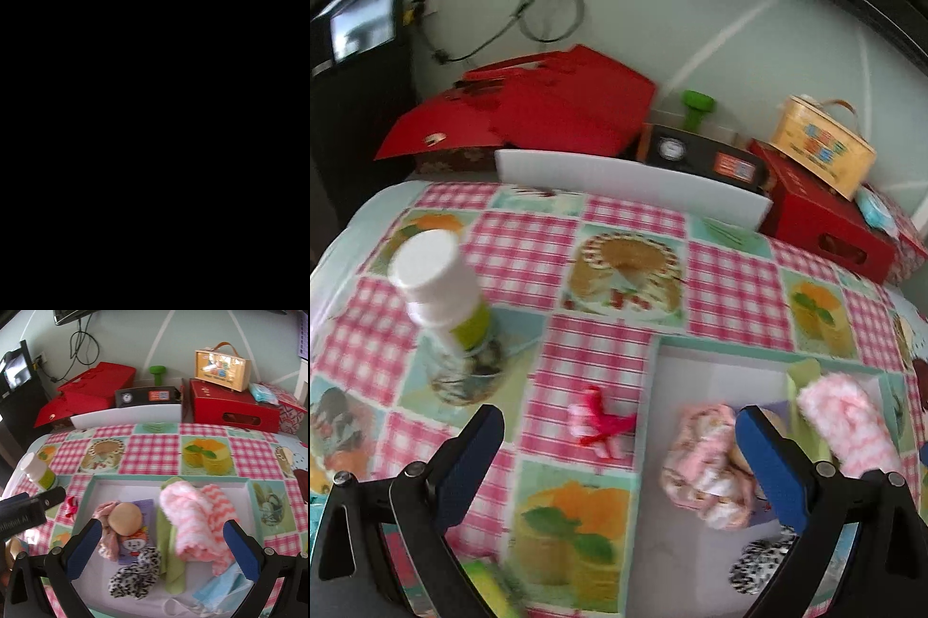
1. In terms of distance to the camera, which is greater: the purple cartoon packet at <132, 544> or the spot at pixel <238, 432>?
The spot at pixel <238, 432> is deeper.
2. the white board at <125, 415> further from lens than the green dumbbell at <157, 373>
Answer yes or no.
No
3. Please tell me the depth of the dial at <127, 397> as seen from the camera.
About 40.7 centimetres.
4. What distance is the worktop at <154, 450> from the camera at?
32.8 centimetres from the camera.
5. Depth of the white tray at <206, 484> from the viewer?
About 24.0 centimetres from the camera.
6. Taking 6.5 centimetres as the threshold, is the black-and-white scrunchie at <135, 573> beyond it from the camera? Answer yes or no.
Yes
